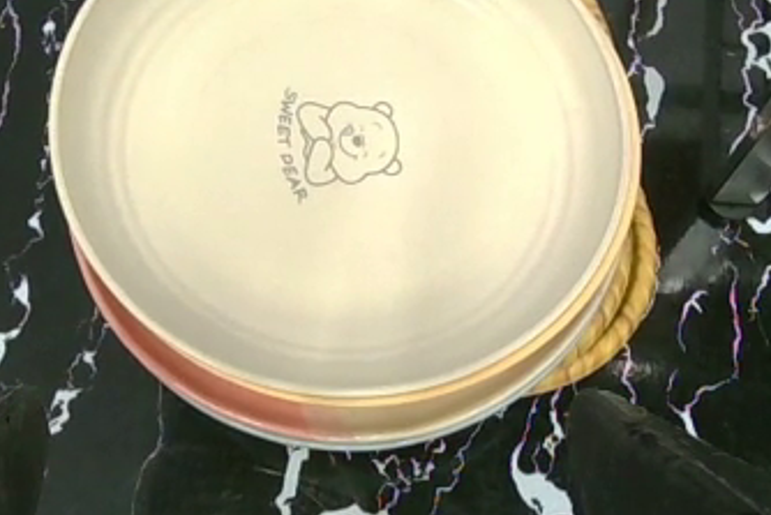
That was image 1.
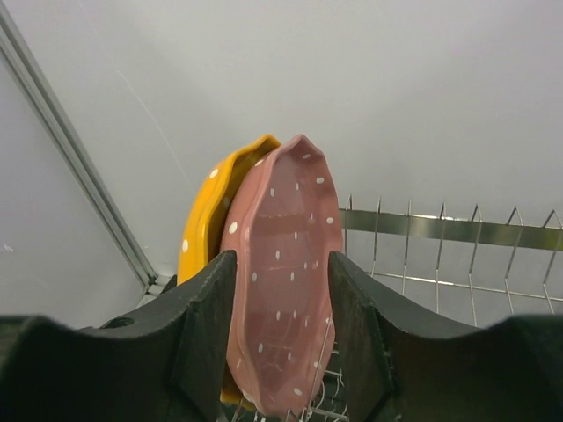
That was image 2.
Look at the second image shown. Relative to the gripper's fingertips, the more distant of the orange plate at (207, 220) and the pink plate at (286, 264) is the pink plate.
